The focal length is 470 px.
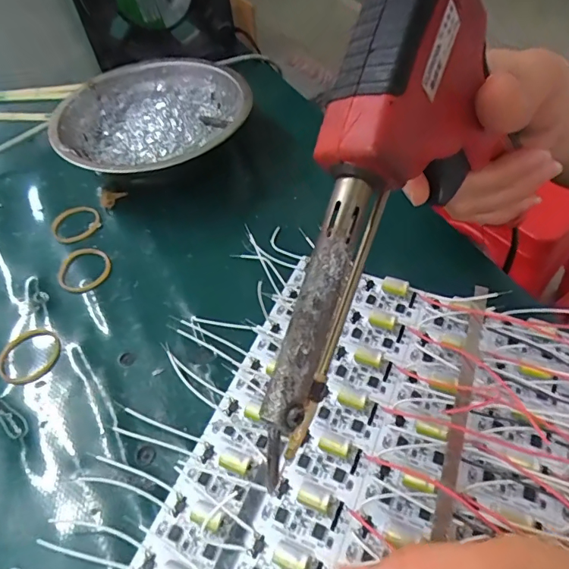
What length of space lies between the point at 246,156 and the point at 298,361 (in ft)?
0.68

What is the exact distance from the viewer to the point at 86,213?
0.31 meters

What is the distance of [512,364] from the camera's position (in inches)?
8.55

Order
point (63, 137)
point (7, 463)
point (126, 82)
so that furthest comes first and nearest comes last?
point (126, 82) > point (63, 137) > point (7, 463)

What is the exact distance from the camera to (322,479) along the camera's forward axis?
0.634 ft

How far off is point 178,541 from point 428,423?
110 mm

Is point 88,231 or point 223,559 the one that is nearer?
point 223,559

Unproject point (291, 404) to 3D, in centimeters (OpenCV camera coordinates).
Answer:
(0.2, 3.8, 14.9)

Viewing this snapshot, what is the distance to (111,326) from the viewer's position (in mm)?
250

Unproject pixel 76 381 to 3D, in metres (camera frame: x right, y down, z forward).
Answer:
(-0.101, 0.047, 0.230)

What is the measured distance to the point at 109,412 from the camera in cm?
21.9

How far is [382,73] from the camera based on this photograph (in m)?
0.15

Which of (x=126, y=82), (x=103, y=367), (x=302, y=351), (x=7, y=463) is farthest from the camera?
(x=126, y=82)

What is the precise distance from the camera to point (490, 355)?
0.22m

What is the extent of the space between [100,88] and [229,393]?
9.73 inches

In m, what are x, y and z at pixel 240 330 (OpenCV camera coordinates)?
(-0.023, 0.023, 0.241)

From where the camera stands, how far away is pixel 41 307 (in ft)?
0.86

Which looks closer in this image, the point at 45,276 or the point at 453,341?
the point at 453,341

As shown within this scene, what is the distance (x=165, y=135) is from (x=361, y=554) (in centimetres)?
27.2

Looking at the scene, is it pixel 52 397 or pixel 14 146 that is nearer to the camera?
pixel 52 397

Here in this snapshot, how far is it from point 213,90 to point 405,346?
22.8cm

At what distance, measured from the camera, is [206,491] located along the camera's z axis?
0.634 feet

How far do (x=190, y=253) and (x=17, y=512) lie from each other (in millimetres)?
149
